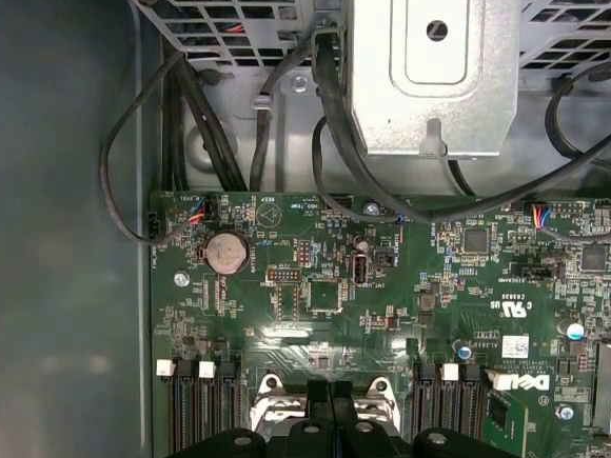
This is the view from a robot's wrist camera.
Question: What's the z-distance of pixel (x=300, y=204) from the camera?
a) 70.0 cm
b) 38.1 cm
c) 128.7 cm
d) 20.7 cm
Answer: d

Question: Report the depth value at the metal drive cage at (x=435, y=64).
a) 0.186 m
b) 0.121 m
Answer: b

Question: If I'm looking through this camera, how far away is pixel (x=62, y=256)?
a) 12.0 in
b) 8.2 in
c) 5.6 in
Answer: c

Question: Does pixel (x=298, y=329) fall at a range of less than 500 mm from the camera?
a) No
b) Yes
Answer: b

